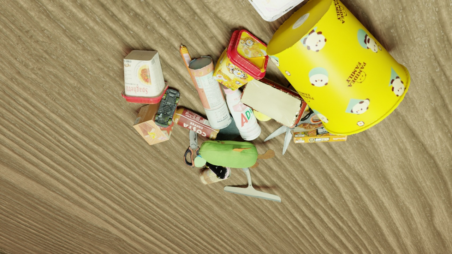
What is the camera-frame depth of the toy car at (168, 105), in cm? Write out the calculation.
Edges: (173, 88), (161, 127)
Real size across the line of sight ≈ 12.1 cm
Size in the image = √((173 − 161)² + (127 − 88)²) = 41 px
Focal length ≈ 320 px
Depth = focal length × real size / size in the image = 320 × 12.1 / 41 = 94.4 cm
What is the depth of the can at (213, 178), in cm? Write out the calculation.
Edges: (199, 176), (230, 176)
Real size across the line of sight ≈ 11.5 cm
Size in the image = 230 − 199 = 31 px
Depth = focal length × real size / size in the image = 320 × 11.5 / 31 = 118.7 cm
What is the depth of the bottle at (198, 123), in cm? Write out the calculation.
Edges: (174, 112), (218, 132)
Real size across the line of sight ≈ 15.3 cm
Size in the image = √((218 − 174)² + (132 − 112)²) = 48 px
Depth = focal length × real size / size in the image = 320 × 15.3 / 48 = 102.0 cm
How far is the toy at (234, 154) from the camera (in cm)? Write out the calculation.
Edges: (198, 153), (274, 155)
Real size across the line of sight ≈ 24.5 cm
Size in the image = √((274 − 198)² + (155 − 153)²) = 76 px
Depth = focal length × real size / size in the image = 320 × 24.5 / 76 = 103.2 cm
